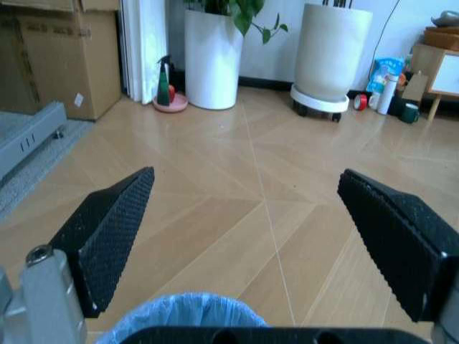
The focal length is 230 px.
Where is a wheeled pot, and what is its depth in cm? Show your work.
Pixel: (331, 54)
Endpoints: (297, 55), (357, 67)
Size in the image = sqrt((357 - 297)^2 + (67 - 55)^2) = 61 px
Physical size: about 36.9 cm
Distance from the camera = focal length * physical size / size in the image = 230 * 36.9 / 61 = 139.1 cm
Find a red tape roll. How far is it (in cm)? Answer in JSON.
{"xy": [360, 102], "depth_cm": 177.2}
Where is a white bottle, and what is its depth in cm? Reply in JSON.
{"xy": [388, 95], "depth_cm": 174.6}
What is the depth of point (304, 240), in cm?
74.9
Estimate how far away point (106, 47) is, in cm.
122.0
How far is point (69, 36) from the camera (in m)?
1.012
